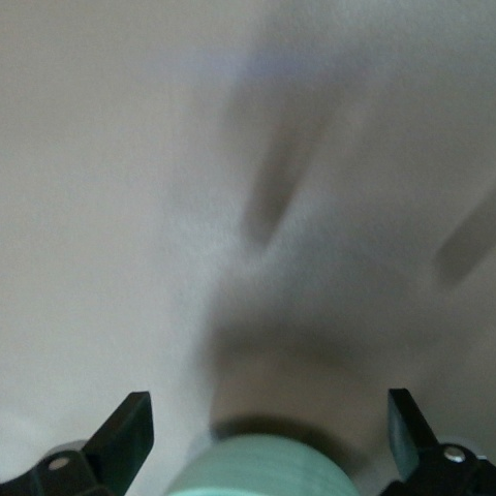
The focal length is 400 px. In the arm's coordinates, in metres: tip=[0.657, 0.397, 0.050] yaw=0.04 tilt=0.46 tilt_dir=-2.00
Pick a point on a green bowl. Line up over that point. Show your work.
Green bowl: at (252, 464)
Going straight down, the gripper lands at: (295, 322)
Gap right in the image ≈ -0.016 m
Gap up in the image ≈ -0.067 m
Image right, in the arm's axes = (cos(yaw), sin(yaw)) = (cos(0.04), sin(0.04)) = (0.999, 0.040)
Image up, in the arm's axes = (-sin(yaw), cos(yaw)) = (-0.040, 0.999)
Move = gap right * image right + gap up * image up = -0.016 * (0.999, 0.040) + (-0.067) * (-0.040, 0.999) = (-0.013, -0.068) m
New position = tip + move = (0.657, 0.397) + (-0.013, -0.068) = (0.644, 0.329) m
Distance to move = sqrt((-0.013)^2 + (-0.068)^2) = 0.069 m
Lined up before moving (within 0.02 m)? 0.069 >= 0.02, so no
